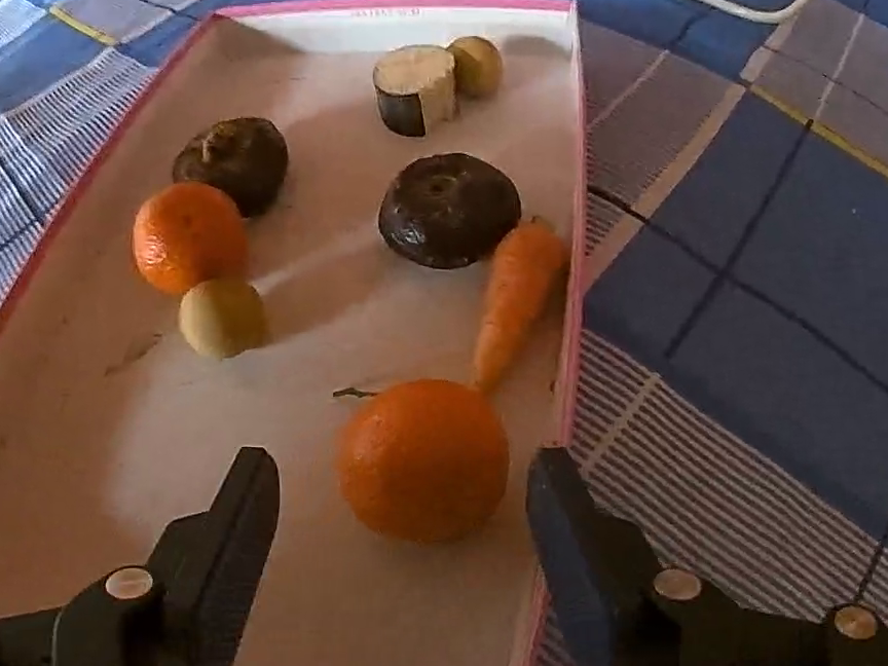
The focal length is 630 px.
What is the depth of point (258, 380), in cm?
19.1
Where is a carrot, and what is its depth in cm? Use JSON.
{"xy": [526, 264], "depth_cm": 18.1}
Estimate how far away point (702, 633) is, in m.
0.063
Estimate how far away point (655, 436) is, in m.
0.166
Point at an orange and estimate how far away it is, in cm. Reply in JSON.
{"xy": [423, 458], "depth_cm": 13.4}
